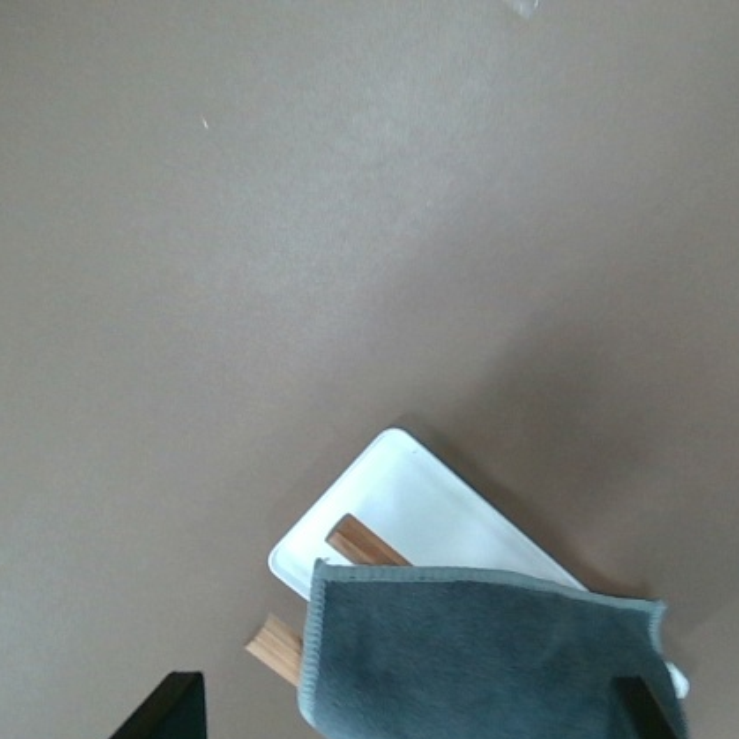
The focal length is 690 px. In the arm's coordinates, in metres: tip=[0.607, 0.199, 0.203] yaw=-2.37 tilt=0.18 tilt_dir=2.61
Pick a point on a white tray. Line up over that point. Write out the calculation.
White tray: at (399, 489)
Spot straight below the gripper: (414, 446)
Gap right in the image ≈ -0.009 m
Gap up in the image ≈ -0.025 m
Image right, in the arm's axes = (cos(yaw), sin(yaw)) = (cos(-2.37), sin(-2.37)) = (-0.717, -0.697)
Image up, in the arm's axes = (-sin(yaw), cos(yaw)) = (0.697, -0.717)
Move = gap right × image right + gap up × image up = -0.009 × (-0.717, -0.697) + (-0.025) × (0.697, -0.717) = (-0.011, 0.024) m
Target = tip + move = (0.607, 0.199) + (-0.011, 0.024) = (0.596, 0.223) m
Length of the move = √((-0.011)² + 0.024²) = 0.026 m
Already lined up (within 0.02 m)? 0.026 ≥ 0.02, so no
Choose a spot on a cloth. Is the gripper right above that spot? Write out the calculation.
Cloth: at (457, 679)
Spot straight below the gripper: (414, 446)
Gap right in the image ≈ 0.015 m
Gap up in the image ≈ -0.058 m
Image right, in the arm's axes = (cos(yaw), sin(yaw)) = (cos(-2.37), sin(-2.37)) = (-0.717, -0.697)
Image up, in the arm's axes = (-sin(yaw), cos(yaw)) = (0.697, -0.717)
Move = gap right × image right + gap up × image up = 0.015 × (-0.717, -0.697) + (-0.058) × (0.697, -0.717) = (-0.051, 0.031) m
Target = tip + move = (0.607, 0.199) + (-0.051, 0.031) = (0.556, 0.230) m
Length of the move = √((-0.051)² + 0.031²) = 0.060 m
Lined up (within 0.02 m)? 0.060 ≥ 0.02, so no
